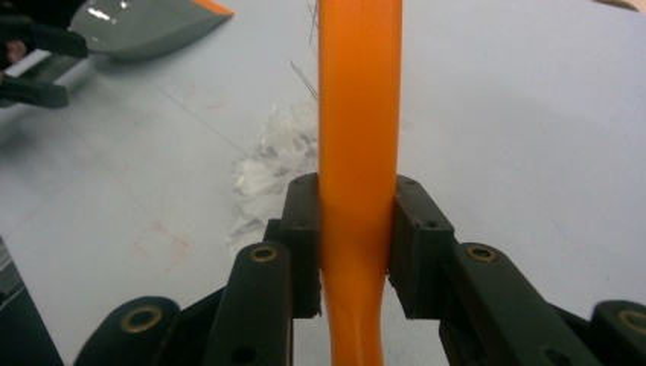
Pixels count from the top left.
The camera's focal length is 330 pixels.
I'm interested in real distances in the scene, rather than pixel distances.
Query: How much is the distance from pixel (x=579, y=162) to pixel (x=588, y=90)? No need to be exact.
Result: 7 cm
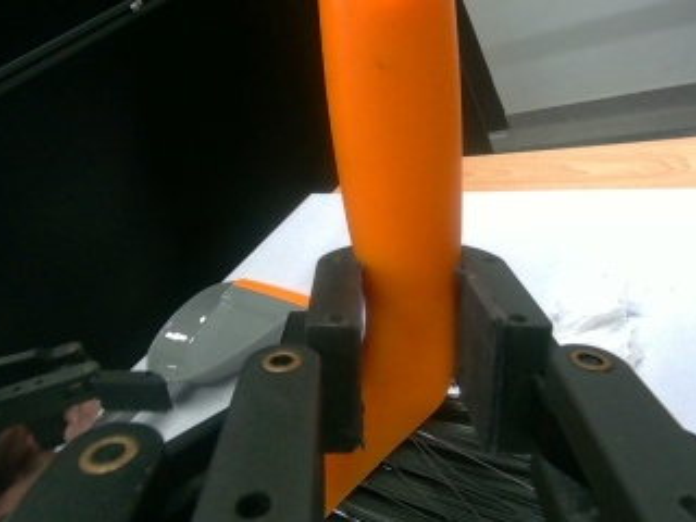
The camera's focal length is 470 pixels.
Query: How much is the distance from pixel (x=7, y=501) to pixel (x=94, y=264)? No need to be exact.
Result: 68 cm
